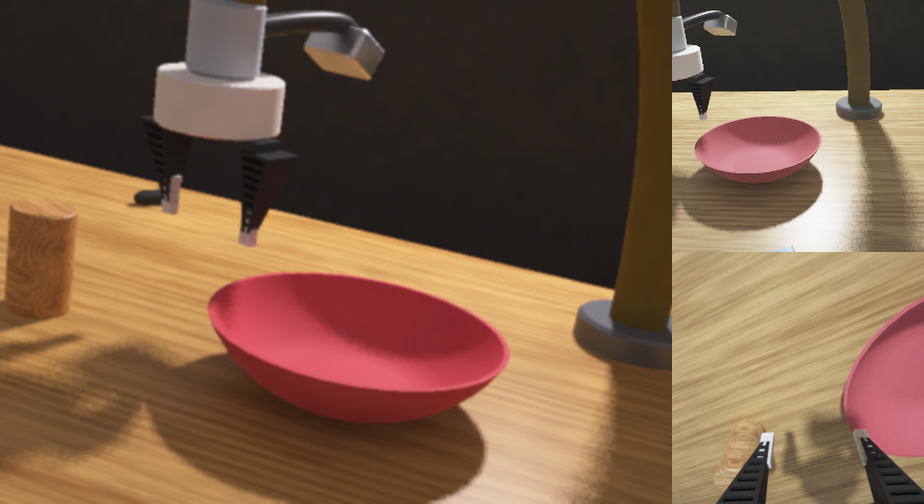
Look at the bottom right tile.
| range to the bowl at (915, 378) (cm) | 19.3 |
| direct distance the bowl at (915, 378)–the cylinder at (738, 451) (cm) | 19.9 |
| true distance pixel (711, 443) to pixel (767, 358) (cm) | 15.1 |
| depth to the cylinder at (738, 451) (cm) | 18.7 |
| distance from camera to pixel (886, 362) (cm) | 18.3 |
| sensor-to-pixel (828, 430) distance (cm) | 23.7 |
| pixel (709, 465) or pixel (767, 358) in front | pixel (767, 358) |
